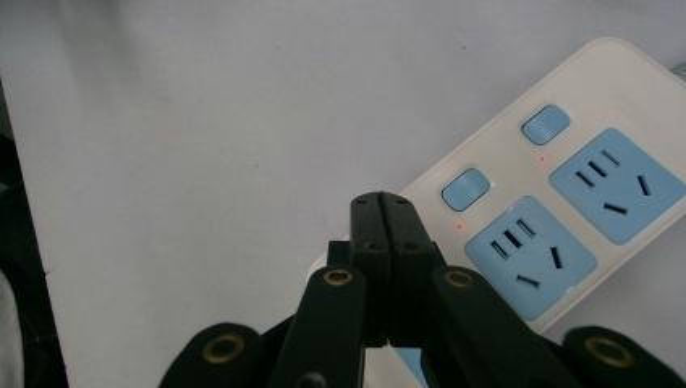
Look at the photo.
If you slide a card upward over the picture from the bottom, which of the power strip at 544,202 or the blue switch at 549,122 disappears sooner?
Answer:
the power strip
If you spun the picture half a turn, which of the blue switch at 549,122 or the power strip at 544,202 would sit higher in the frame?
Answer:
the power strip
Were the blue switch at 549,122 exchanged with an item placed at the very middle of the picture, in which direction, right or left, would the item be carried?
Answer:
right
